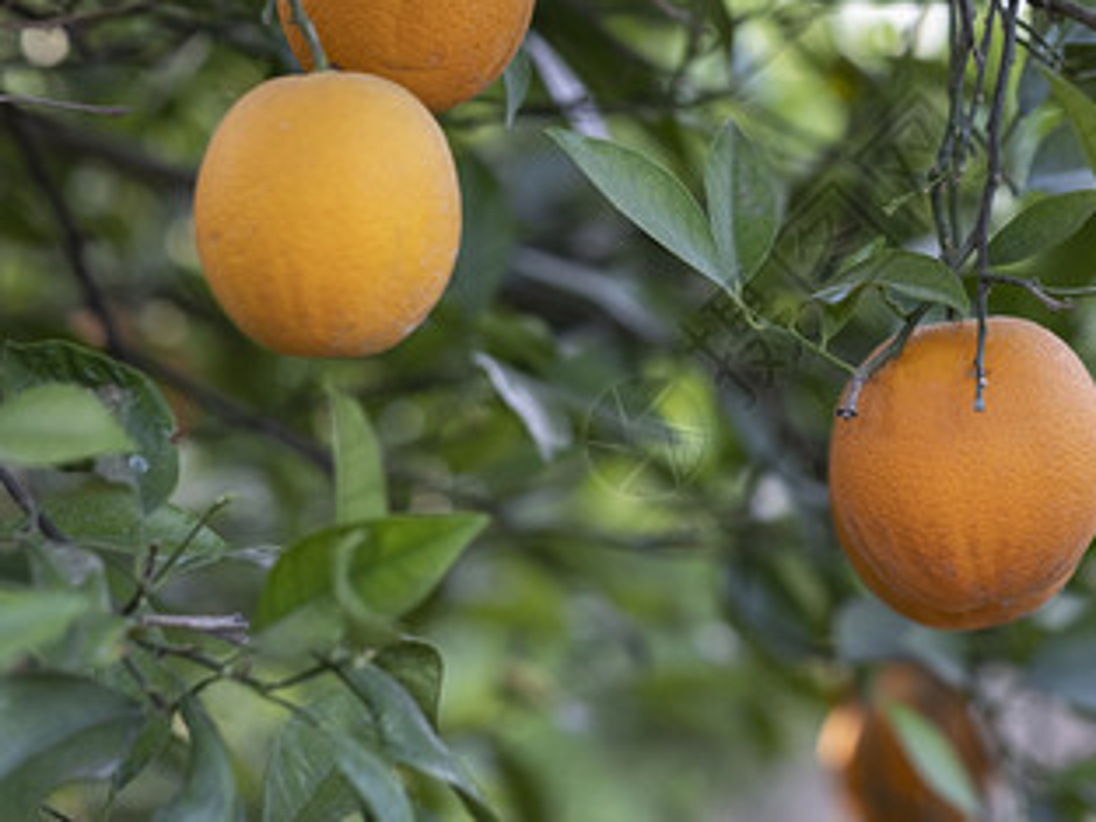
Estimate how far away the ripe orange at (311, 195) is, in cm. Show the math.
Opposite edges: (327, 69), (327, 358)
Actual span ≈ 7.6 cm
Span in pixels = 358 − 69 = 289 px
Focal length ≈ 5700 px
Distance from the camera = focal length × actual span / span in pixels = 5700 × 7.6 / 289 = 149.9 cm
